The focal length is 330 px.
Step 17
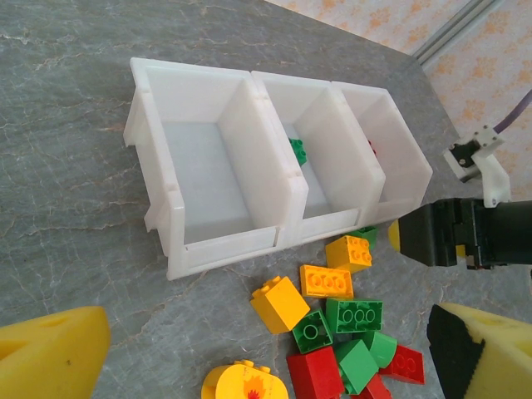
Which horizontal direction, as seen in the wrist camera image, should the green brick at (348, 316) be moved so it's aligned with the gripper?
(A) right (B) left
B
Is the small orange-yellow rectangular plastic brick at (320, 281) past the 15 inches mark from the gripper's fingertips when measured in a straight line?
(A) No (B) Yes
A
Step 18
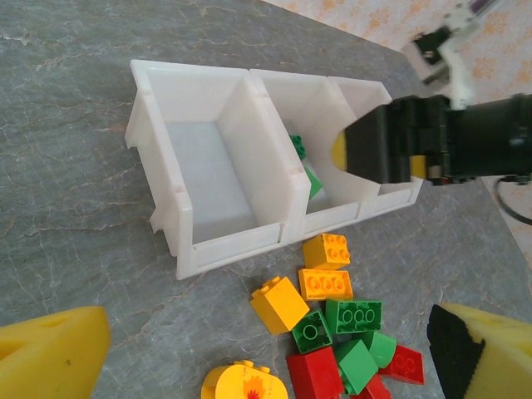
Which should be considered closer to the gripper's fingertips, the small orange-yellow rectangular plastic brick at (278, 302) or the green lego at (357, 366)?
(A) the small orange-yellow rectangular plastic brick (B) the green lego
A
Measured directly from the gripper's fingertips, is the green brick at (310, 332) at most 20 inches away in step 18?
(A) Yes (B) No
A
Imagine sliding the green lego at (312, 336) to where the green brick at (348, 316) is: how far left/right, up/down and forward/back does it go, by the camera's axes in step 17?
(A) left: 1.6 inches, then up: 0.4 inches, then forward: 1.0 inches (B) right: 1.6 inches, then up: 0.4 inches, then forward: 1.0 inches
B
